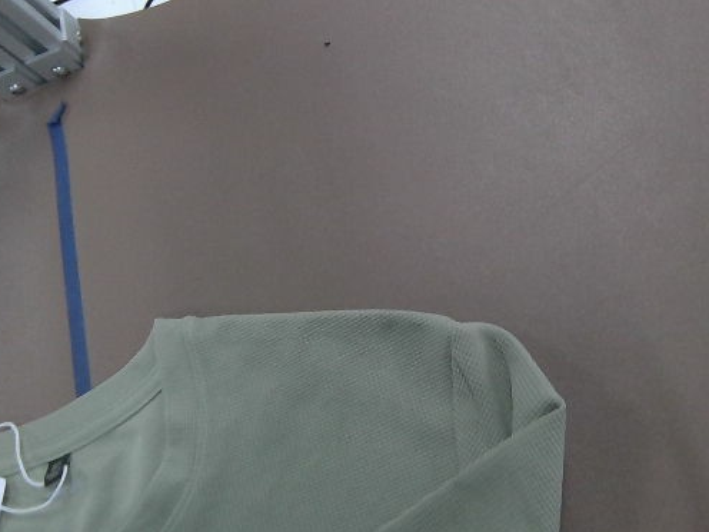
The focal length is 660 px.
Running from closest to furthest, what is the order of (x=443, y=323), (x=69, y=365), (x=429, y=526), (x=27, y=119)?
(x=429, y=526) < (x=443, y=323) < (x=69, y=365) < (x=27, y=119)

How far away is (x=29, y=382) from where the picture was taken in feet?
1.283

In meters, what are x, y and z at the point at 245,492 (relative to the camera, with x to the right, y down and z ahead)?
(-0.055, 0.114, 0.334)

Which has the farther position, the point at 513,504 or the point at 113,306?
the point at 113,306

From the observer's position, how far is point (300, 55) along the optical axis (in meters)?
0.403

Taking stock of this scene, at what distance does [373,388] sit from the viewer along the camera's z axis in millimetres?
332

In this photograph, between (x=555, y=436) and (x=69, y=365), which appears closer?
(x=555, y=436)

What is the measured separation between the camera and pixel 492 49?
0.366 metres

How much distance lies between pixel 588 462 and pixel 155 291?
249mm

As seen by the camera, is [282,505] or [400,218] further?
[400,218]

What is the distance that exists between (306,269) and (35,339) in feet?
0.559

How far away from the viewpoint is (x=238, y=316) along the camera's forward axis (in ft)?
1.192

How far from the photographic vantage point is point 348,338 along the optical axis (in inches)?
13.48

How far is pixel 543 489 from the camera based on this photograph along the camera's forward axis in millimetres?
289

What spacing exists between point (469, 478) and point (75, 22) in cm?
37.4

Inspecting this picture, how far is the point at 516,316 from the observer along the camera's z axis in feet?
1.053

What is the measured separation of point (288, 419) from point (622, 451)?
162 mm

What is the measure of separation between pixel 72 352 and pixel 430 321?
21.0 centimetres

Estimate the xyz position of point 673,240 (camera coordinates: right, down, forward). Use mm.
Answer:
(152, -12, 308)

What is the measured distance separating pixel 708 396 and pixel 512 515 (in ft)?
0.334

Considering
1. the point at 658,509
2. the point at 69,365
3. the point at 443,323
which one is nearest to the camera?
the point at 658,509

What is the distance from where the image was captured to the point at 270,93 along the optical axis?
0.401 metres

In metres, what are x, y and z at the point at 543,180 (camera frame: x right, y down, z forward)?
(0.098, -0.044, 0.336)
